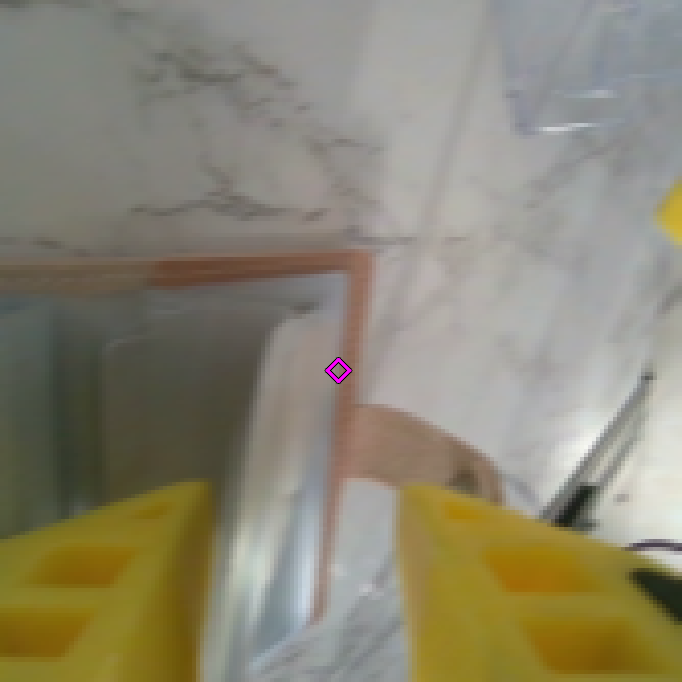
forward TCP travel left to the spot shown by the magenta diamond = 4.7 cm
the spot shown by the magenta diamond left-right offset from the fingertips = Right 0.8 cm
